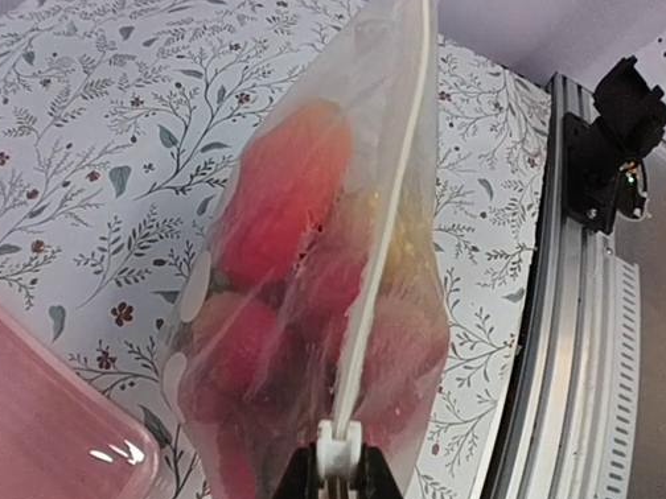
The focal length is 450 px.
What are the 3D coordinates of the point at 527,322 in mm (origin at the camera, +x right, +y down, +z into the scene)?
(172, 66, 371)

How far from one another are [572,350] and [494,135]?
10.16 inches

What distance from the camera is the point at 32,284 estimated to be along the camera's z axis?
0.282 meters

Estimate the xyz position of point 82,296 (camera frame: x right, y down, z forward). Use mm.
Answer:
(-180, 35, 289)

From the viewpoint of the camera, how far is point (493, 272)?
1.250 ft

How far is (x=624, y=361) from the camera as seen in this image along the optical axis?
0.363 metres

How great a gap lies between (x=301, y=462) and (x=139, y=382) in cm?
22.5

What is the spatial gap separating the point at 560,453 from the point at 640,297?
0.215 m

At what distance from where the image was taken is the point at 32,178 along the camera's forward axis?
324 mm

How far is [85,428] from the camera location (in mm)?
244

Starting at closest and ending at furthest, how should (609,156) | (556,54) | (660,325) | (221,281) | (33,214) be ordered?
1. (221,281)
2. (33,214)
3. (660,325)
4. (609,156)
5. (556,54)

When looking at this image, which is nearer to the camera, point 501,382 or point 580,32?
point 501,382

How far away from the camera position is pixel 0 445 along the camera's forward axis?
0.717ft

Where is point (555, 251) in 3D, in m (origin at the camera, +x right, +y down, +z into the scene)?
(0.223, 0.003, 0.413)

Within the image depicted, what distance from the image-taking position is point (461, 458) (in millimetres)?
290

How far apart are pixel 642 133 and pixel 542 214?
0.144 m

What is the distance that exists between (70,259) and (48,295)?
1.29 inches

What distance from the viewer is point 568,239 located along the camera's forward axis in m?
0.426

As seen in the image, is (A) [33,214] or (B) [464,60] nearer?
(A) [33,214]

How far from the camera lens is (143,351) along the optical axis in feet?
0.921

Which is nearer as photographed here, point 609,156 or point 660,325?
point 660,325

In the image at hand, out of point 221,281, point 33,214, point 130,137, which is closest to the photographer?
point 221,281

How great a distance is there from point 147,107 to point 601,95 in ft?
1.540
